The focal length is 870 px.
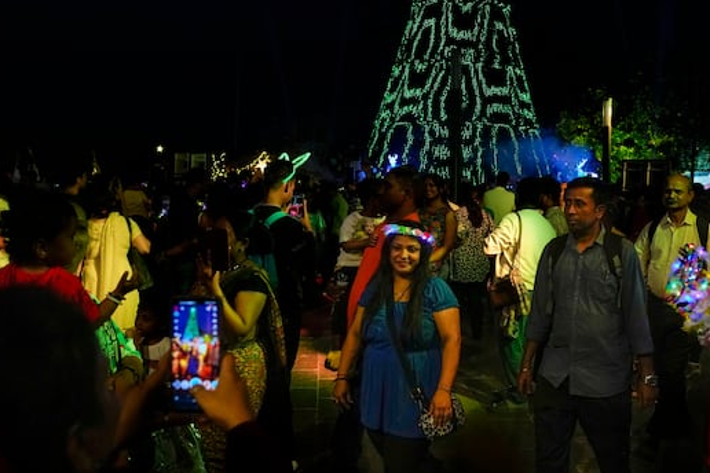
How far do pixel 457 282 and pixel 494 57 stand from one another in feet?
73.3

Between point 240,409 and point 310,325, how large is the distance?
11055 millimetres

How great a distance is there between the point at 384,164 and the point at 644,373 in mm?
26312

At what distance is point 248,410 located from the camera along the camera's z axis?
6.99 feet

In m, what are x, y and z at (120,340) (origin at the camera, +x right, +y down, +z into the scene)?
(-1.23, 0.54, 4.61)

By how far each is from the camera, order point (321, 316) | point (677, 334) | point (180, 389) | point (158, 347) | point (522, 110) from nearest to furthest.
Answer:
point (180, 389) → point (158, 347) → point (677, 334) → point (321, 316) → point (522, 110)

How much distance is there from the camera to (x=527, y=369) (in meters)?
5.21

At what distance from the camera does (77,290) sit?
3898 millimetres

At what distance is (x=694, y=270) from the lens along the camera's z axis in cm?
481

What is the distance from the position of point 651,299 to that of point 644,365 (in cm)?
265

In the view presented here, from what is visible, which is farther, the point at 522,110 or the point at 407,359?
the point at 522,110

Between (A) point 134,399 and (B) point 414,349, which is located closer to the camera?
(A) point 134,399

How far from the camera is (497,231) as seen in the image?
781cm

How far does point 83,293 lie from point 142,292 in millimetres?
5387

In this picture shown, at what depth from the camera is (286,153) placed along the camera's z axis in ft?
62.5

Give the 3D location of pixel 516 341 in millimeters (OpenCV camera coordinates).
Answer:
(1464, 952, 7856)

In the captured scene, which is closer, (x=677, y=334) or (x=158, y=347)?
(x=158, y=347)

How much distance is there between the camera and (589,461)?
261 inches

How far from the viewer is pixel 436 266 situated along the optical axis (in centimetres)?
841

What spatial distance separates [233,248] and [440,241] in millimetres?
3876

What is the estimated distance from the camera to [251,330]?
4.78 meters

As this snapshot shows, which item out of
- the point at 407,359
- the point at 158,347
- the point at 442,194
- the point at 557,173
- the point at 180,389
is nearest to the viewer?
the point at 180,389

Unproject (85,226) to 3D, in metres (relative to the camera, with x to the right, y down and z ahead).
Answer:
(-2.06, -0.08, 6.72)
